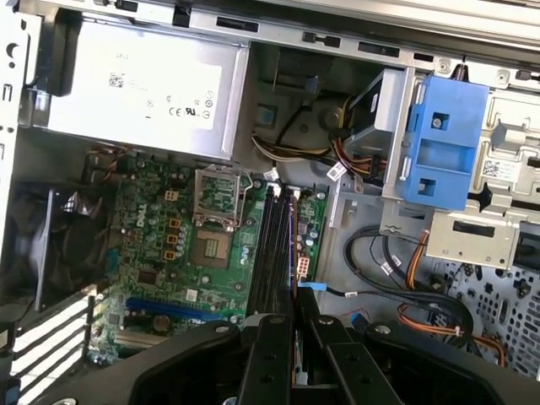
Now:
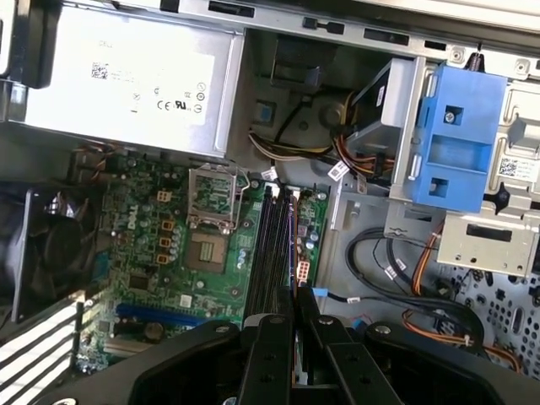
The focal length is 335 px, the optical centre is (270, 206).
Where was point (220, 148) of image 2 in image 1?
[227, 150]
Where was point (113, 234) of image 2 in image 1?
[123, 231]
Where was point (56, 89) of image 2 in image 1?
[77, 96]
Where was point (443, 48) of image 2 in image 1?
[430, 60]
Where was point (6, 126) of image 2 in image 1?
[30, 131]
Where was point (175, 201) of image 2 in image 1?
[182, 200]
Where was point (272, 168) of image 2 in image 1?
[274, 169]
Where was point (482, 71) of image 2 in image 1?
[466, 80]
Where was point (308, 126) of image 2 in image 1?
[308, 128]
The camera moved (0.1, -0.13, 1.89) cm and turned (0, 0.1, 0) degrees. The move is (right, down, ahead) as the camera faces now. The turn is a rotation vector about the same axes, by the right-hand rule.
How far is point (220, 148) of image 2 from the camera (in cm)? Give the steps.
Match in image 1: (227, 150)
Lens distortion: small
Without the rotation = (227, 150) rotated by (0, -0.1, 0) degrees = (226, 150)
Shift in x = 226 − 220 = 6 px, too small to triangulate
Depth ≈ 20.8 cm
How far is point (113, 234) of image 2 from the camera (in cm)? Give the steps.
Match in image 1: (123, 231)
Lens distortion: small
Without the rotation = (123, 231) rotated by (0, -0.1, 0) degrees = (122, 231)
Shift in x = 122 − 113 = 9 px, too small to triangulate
Depth ≈ 35.7 cm
